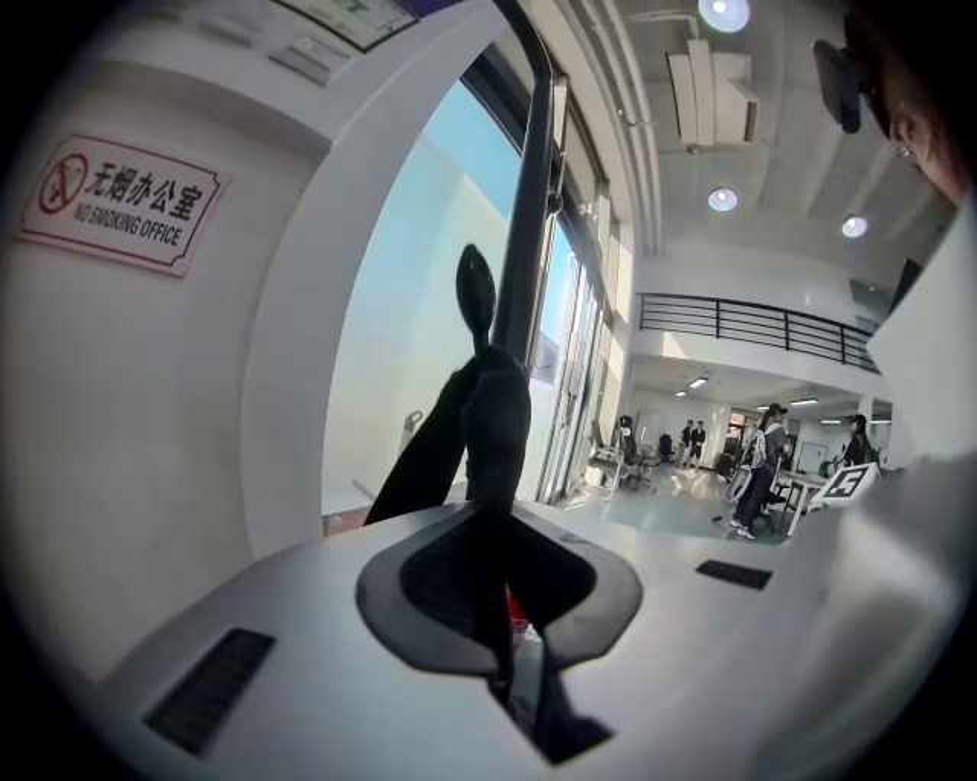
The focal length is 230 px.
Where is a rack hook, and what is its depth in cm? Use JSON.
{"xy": [473, 282], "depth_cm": 10.9}
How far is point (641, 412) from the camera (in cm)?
483.8
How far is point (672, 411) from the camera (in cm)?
456.5
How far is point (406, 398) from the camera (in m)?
0.752
